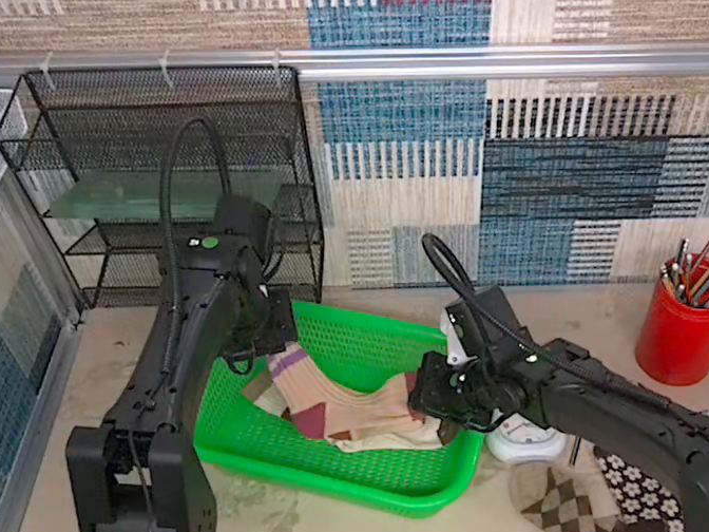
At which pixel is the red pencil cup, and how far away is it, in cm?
(683, 321), 101.0 cm
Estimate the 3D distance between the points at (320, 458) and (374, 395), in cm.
11.3
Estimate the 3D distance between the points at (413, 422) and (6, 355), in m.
0.578
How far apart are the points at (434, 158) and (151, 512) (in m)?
0.658
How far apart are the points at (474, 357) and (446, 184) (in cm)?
39.0
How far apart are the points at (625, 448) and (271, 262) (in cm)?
43.9
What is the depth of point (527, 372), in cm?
74.4
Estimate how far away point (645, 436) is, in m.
0.643
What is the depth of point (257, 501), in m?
1.007
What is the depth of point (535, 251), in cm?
122.3
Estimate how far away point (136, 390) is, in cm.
63.6
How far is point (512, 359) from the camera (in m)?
0.807
